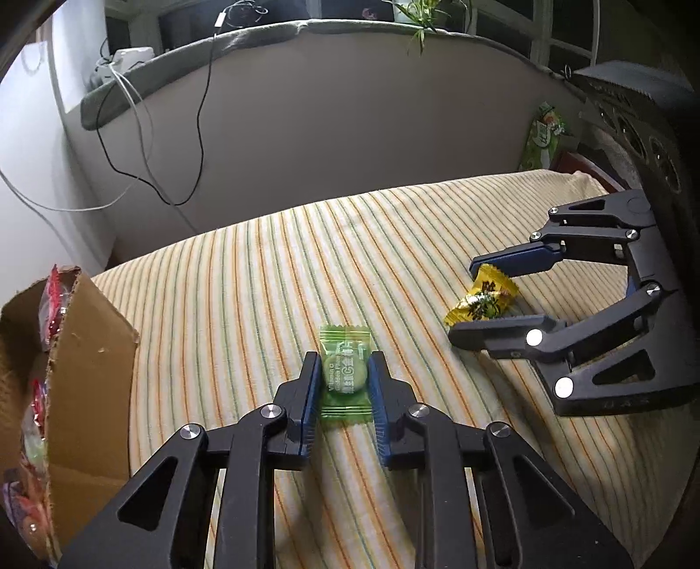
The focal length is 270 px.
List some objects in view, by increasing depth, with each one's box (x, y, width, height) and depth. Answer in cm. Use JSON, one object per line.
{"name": "green snack bag", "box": [319, 325, 53, 96], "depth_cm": 12.6}
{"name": "green snack bag", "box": [518, 102, 49, 69], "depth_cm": 53.7}

